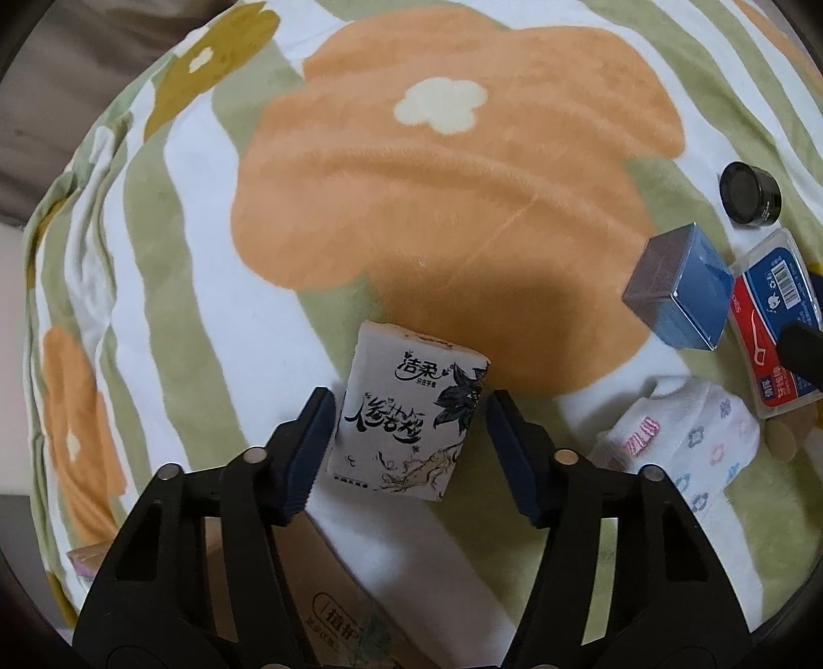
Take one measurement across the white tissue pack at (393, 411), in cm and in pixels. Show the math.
Physical size ~ 4.5 cm
Opposite edges: (344, 397), (466, 432)
Apparent size = sqrt((466 - 344)**2 + (432 - 397)**2) = 127 px
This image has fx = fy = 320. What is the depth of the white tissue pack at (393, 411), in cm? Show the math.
Distance from the camera = focal length * physical size / apparent size = 320 * 4.5 / 127 = 11.3 cm
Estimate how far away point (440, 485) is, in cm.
10.9
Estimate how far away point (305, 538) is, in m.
0.116
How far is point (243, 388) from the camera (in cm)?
14.7
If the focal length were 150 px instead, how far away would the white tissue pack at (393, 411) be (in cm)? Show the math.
Distance from the camera = focal length * physical size / apparent size = 150 * 4.5 / 127 = 5.3 cm
